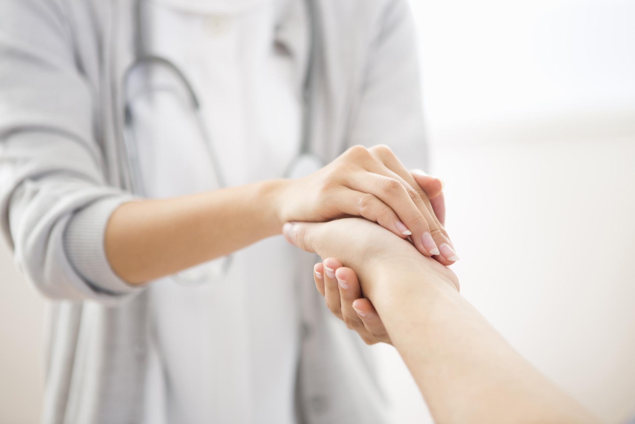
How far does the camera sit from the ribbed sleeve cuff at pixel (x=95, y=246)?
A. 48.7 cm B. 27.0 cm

A.

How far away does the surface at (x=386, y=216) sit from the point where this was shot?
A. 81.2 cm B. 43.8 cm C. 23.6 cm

B.

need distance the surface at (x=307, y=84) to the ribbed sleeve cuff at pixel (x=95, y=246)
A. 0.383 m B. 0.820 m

A.

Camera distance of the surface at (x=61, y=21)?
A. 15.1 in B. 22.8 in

B.

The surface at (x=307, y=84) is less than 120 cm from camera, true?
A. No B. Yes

B.

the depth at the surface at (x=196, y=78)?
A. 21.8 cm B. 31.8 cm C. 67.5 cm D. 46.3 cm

C.

